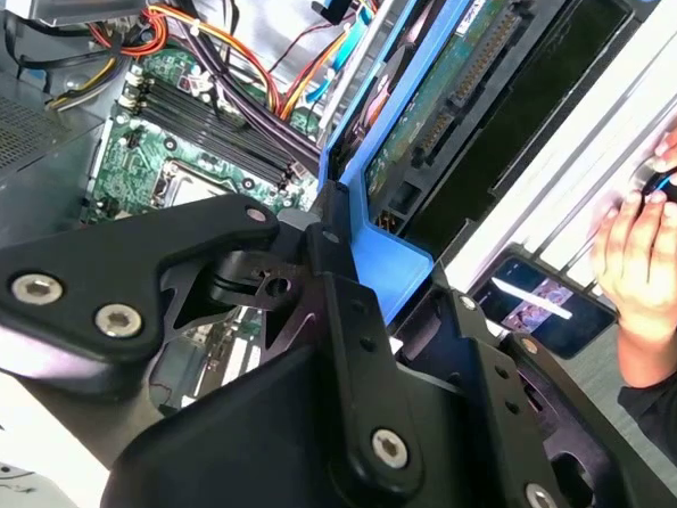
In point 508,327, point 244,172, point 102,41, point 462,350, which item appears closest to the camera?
point 462,350

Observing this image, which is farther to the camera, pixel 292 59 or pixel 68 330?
pixel 292 59

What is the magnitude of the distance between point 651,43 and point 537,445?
0.409 meters

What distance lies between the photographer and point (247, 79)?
0.370m

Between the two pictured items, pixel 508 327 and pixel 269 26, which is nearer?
pixel 269 26

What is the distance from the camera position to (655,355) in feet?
1.554

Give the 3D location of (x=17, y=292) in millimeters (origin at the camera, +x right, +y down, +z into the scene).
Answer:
(-45, 5, 63)

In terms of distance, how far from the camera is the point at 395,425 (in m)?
0.068

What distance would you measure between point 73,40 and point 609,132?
0.458m

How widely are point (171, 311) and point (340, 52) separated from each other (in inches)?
10.06

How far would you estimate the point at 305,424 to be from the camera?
0.230 ft

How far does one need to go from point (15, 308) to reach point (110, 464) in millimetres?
25

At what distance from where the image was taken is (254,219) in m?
0.108

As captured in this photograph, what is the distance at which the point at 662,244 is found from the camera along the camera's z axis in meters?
0.386

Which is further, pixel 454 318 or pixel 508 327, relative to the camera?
pixel 508 327

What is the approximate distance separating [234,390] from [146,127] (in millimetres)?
370

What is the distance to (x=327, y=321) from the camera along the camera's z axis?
8.5 centimetres

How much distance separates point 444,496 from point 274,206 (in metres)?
0.367

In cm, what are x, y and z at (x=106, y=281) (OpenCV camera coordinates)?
(-3.7, 0.4, 7.2)

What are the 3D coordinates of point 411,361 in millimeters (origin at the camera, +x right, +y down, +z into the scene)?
(21, 30, 127)

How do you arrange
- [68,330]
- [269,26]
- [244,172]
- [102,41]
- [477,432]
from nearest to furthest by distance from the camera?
[68,330]
[477,432]
[102,41]
[269,26]
[244,172]

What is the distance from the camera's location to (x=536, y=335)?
0.502m

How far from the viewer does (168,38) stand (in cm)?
35.0
